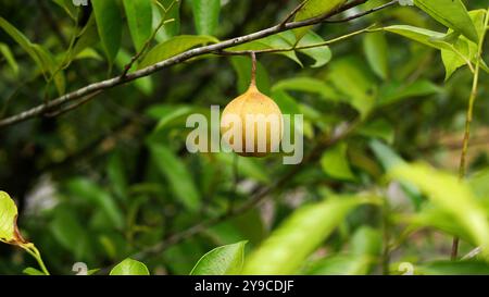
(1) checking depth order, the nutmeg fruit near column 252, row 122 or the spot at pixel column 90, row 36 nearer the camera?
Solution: The nutmeg fruit near column 252, row 122 is closer to the camera.
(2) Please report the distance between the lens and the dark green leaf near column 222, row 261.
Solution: About 82.2 centimeters from the camera.
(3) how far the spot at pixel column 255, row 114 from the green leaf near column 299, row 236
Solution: 25.2 centimeters
